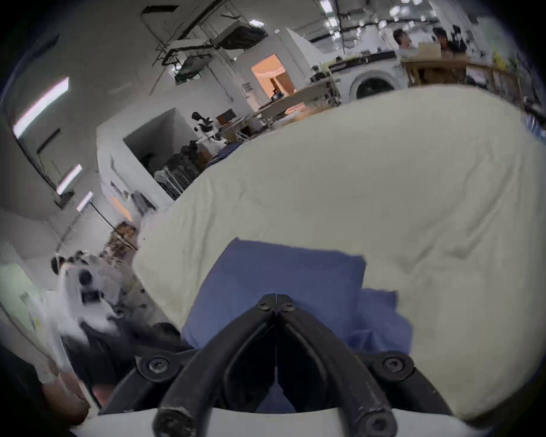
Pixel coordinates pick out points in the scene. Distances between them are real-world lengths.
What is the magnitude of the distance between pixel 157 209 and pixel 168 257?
160.78 inches

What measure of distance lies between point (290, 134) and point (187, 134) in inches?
198.81

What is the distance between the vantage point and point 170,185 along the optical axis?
3.869m

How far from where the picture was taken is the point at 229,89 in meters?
4.777

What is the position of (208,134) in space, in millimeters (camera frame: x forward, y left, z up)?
(3467, 1505, 1964)

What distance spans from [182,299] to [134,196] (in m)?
4.559

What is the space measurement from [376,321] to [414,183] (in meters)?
0.197

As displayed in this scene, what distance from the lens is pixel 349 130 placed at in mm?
433

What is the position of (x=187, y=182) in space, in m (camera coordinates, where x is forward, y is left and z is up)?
(4.527, 2.523, 1.063)

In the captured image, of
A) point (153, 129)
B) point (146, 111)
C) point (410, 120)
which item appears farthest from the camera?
point (153, 129)

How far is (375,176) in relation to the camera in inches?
9.46

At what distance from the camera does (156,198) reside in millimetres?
3481

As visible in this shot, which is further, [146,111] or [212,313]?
[146,111]

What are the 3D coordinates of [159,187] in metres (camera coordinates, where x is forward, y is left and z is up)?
(3.531, 2.805, 0.760)

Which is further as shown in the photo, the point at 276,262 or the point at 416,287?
the point at 276,262

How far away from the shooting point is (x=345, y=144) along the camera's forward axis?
1.226 ft

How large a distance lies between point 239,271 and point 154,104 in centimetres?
550.4

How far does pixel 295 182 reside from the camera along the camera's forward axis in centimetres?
35.5

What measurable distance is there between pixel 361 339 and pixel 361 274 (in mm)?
65

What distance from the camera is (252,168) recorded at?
1.936 ft

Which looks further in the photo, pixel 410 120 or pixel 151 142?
pixel 151 142

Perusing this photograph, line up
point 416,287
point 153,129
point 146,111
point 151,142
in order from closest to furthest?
point 416,287 < point 146,111 < point 153,129 < point 151,142

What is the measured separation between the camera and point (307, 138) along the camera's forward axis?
1.806 feet
